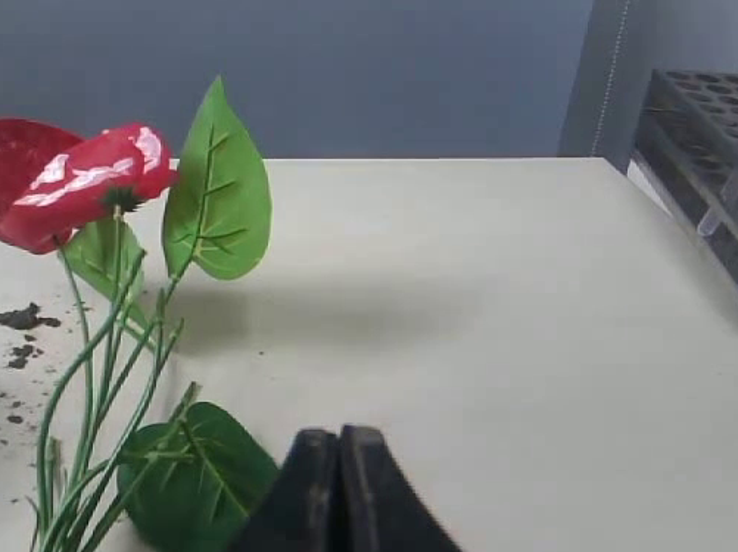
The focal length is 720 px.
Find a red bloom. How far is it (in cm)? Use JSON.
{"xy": [28, 183], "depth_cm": 45.0}
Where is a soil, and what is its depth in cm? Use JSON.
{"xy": [22, 320], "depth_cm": 47.4}
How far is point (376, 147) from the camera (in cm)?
103.7
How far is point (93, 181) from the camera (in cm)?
42.0
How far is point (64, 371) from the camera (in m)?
0.434
